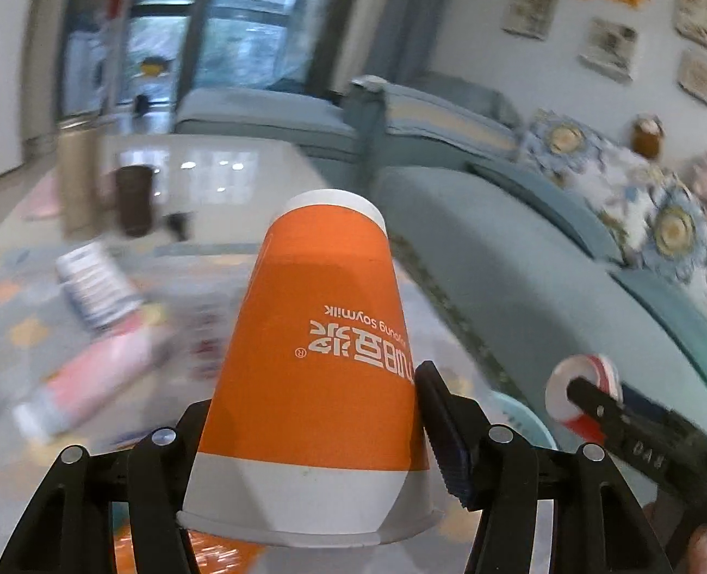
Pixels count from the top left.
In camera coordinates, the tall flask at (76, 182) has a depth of 12.1 in.
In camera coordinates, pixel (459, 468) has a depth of 2.7 in.
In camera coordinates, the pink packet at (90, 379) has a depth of 7.6 in.
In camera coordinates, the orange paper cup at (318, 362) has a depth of 3.4 in.
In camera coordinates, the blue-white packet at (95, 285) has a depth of 10.4 in.
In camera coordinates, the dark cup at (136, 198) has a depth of 14.8 in.
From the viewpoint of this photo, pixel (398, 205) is 40.1 in away.
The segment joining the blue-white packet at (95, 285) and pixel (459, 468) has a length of 13.7 in.
